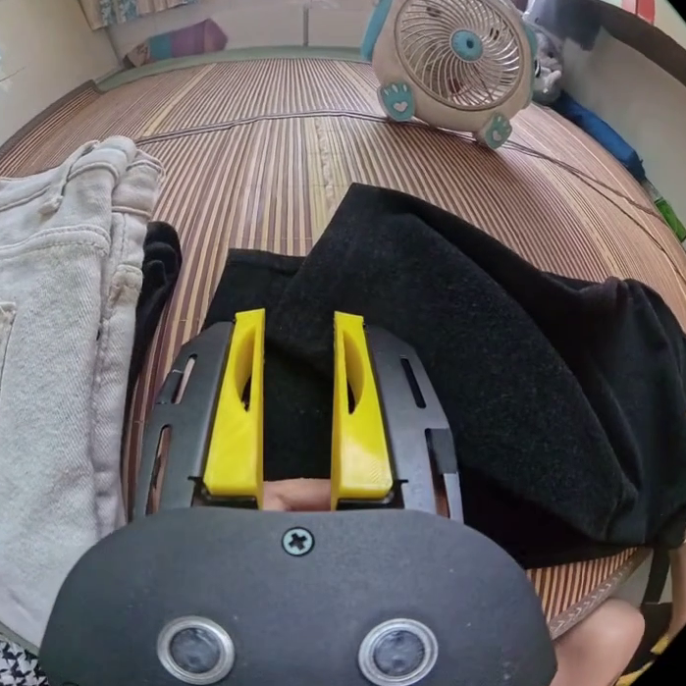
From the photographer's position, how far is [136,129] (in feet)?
1.186

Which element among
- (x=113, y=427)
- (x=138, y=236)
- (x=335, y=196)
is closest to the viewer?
(x=113, y=427)

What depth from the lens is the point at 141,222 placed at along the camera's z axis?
5.17 inches

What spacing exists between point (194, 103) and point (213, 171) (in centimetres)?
38.1

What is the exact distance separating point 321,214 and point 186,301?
0.509ft

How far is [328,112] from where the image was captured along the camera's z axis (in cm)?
38.7

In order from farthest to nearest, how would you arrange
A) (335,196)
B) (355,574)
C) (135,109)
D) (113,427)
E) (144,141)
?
1. (135,109)
2. (144,141)
3. (335,196)
4. (113,427)
5. (355,574)

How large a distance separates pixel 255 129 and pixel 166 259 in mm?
316

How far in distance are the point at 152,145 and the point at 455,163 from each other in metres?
0.510

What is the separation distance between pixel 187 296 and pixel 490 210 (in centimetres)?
36.9

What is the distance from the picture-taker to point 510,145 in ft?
1.489

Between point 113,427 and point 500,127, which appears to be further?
point 500,127

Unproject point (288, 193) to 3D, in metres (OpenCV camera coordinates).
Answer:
(-0.056, -0.161, 0.268)

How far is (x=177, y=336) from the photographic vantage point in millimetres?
189

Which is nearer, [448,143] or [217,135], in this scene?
[217,135]

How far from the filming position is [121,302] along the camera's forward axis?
0.375ft

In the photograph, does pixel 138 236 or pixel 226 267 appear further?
pixel 226 267

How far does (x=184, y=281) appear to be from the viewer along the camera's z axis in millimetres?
211

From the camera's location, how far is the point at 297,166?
0.295 m

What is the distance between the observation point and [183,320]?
19.5cm

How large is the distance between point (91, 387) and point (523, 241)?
0.428 meters

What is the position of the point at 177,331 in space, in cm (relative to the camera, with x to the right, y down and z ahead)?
(-12.9, -0.9, 19.1)

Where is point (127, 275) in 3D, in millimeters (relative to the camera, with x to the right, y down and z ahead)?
(-116, -37, 117)
